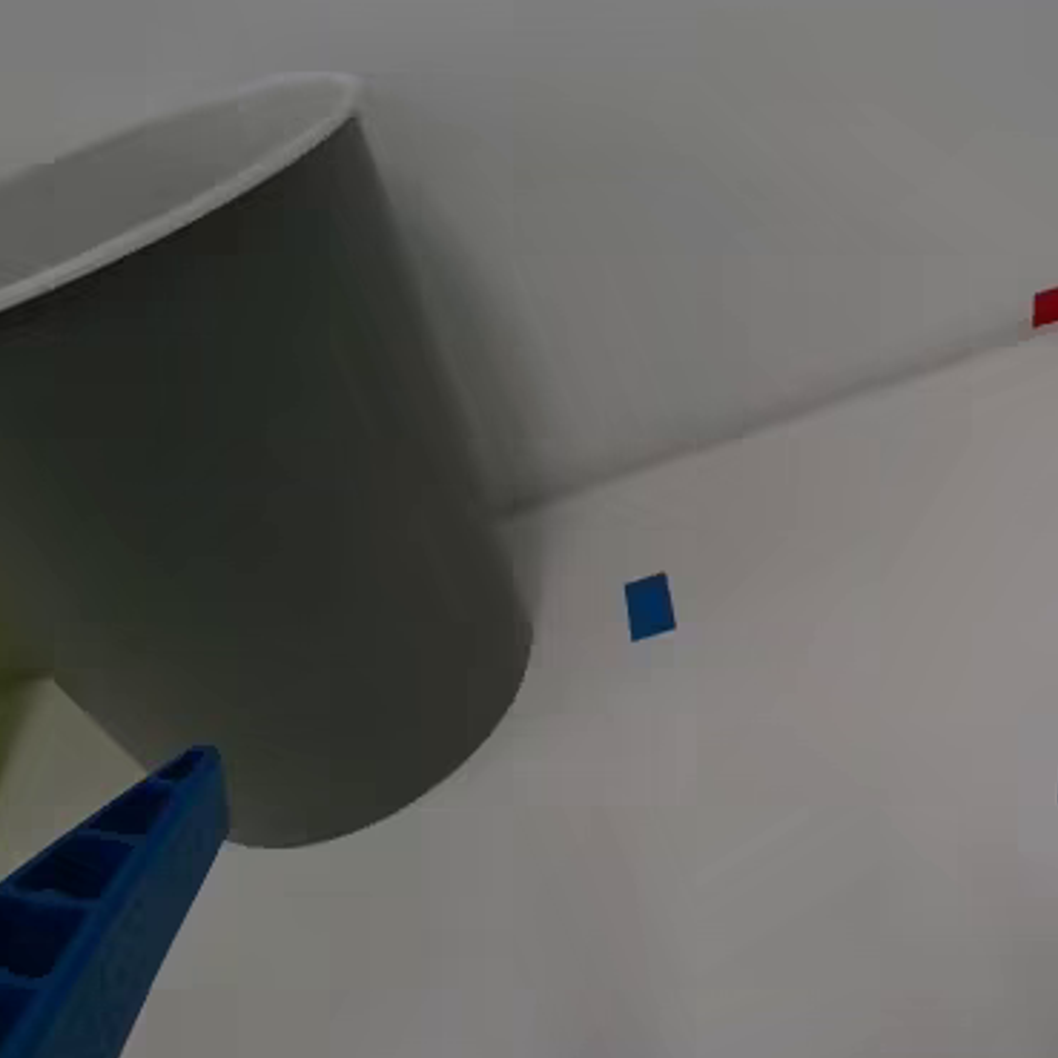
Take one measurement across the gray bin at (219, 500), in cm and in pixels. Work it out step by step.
True size ~ 28.4 cm
Edges: (91, 145), (321, 842)
Size in pixels = sqrt((321 - 91)**2 + (842 - 145)**2) = 734 px
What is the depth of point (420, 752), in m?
0.407
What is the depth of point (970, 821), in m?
0.338
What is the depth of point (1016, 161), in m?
0.511
